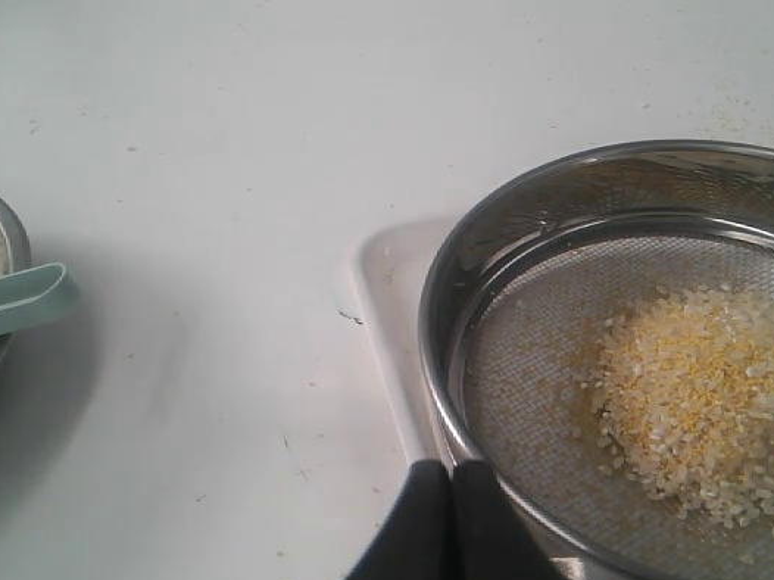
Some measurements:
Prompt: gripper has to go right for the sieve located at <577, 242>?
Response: yep

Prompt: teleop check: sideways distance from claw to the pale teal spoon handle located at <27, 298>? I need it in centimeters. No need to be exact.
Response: From here, 14 cm to the left.

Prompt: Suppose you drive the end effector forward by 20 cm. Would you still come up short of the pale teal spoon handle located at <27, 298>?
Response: nope

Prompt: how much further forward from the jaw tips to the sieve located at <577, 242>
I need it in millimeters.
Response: Around 228 mm forward.

